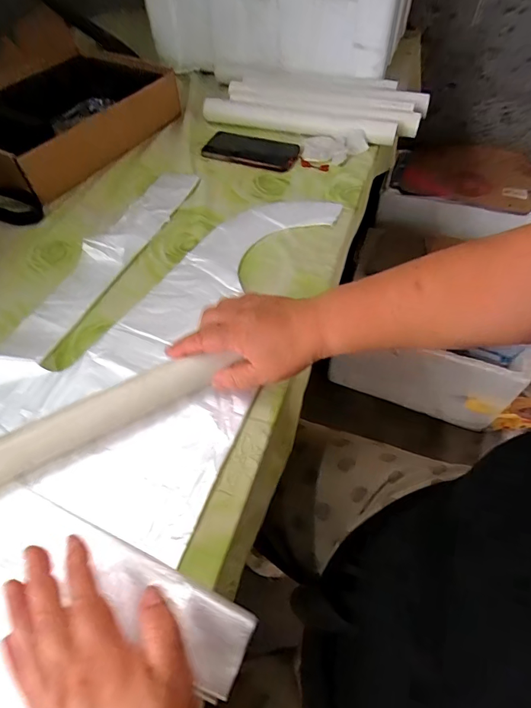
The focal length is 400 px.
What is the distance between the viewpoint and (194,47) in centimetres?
80.9

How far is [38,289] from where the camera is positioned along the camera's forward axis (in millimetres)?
531

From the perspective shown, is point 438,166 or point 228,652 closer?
point 228,652

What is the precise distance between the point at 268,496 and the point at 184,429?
118mm

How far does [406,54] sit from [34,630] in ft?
4.37

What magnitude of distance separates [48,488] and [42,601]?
12.3 cm

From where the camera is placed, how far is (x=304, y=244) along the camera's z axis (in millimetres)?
572

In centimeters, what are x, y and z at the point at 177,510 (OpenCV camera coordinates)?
(-8.0, 14.2, 36.5)

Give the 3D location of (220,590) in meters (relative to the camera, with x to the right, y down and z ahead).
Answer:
(-0.042, 0.223, 0.380)

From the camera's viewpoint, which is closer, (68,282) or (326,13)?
(68,282)

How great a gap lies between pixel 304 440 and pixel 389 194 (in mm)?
897

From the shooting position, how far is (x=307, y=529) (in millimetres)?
482

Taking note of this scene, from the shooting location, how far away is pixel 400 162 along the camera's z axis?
4.125 ft

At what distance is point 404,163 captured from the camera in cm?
126.0

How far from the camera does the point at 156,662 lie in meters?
0.24

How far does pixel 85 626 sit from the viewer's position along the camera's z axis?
0.26 meters

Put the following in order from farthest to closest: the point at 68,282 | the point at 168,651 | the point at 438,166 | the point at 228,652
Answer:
1. the point at 438,166
2. the point at 68,282
3. the point at 228,652
4. the point at 168,651

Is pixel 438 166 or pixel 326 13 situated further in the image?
pixel 438 166

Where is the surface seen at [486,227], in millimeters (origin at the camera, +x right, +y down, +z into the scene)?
(637, -363, 1163)

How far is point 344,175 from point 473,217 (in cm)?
66.6

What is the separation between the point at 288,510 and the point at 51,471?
269mm

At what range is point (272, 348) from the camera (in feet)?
1.24

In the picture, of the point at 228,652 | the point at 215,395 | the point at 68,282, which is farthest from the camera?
the point at 68,282
